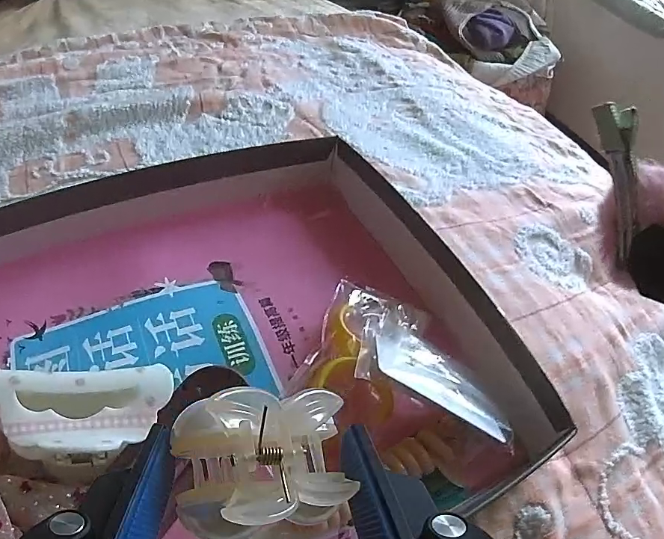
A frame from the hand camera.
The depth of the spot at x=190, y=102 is thirty-eight centimetres.
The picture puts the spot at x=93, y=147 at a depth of thirty-two centimetres.
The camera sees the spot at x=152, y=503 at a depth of eight centimetres.
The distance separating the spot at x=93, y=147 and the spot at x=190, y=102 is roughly ten centimetres.
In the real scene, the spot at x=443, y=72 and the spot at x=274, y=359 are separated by forty-nine centimetres, point to point.
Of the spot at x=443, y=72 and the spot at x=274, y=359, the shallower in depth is the spot at x=274, y=359.
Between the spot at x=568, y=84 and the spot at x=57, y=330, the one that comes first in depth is the spot at x=57, y=330.
